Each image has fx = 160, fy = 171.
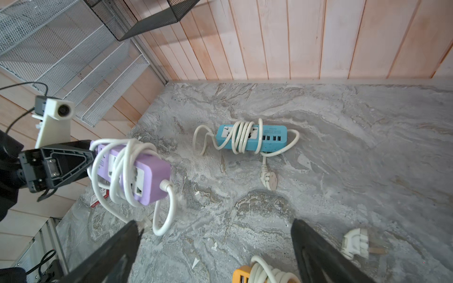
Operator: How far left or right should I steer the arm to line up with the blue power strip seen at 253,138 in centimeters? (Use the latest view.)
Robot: 7.7 centimetres to the right, more or less.
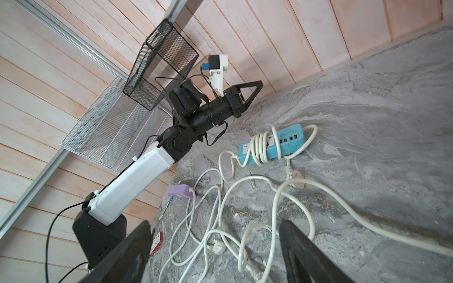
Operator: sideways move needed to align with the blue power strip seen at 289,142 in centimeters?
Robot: About 15.5 centimetres to the right.
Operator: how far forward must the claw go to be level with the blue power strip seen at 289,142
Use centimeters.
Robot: Still 24.4 centimetres.
